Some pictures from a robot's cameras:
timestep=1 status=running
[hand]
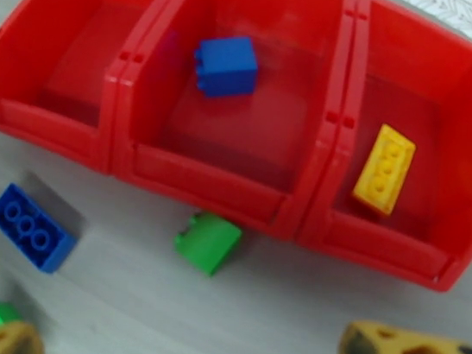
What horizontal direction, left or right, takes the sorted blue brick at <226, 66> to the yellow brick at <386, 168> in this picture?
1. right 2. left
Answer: 1
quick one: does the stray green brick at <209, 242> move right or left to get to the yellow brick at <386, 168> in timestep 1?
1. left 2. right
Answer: 2
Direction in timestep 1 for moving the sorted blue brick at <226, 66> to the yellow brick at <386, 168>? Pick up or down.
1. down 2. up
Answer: 1
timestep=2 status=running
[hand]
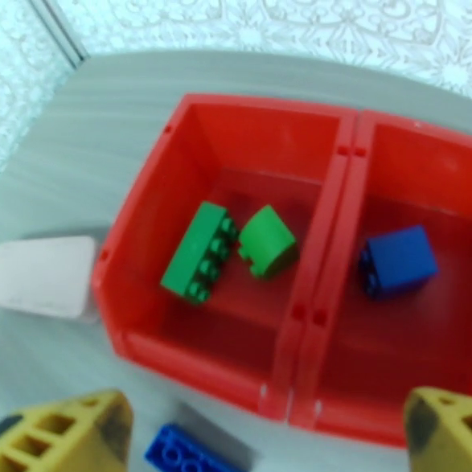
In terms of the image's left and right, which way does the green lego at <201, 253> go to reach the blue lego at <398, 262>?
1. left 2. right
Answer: 2
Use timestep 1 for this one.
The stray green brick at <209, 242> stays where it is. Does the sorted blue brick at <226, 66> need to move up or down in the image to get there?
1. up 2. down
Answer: 2
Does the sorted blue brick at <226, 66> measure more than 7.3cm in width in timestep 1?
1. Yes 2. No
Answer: 2
